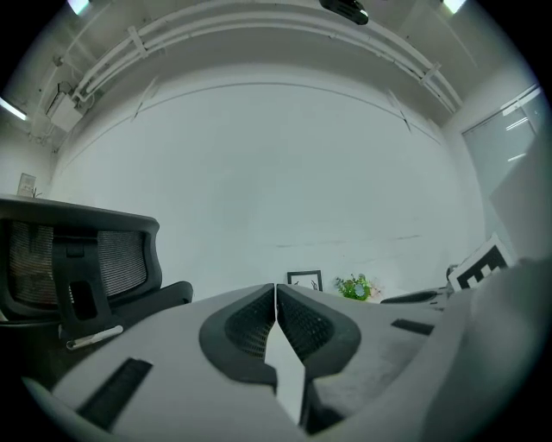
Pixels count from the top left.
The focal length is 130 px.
Query: What's the 3D distance the spot at (202, 128) to the spot at (334, 146)?
Result: 77.2 cm
Query: the camera and the spot at (237, 227) less than 120 cm apart? (yes/no)
Result: yes
Query: Is it the case that the spot at (192, 284) is closer to the camera than the spot at (202, 128)? (yes/no)
Result: yes
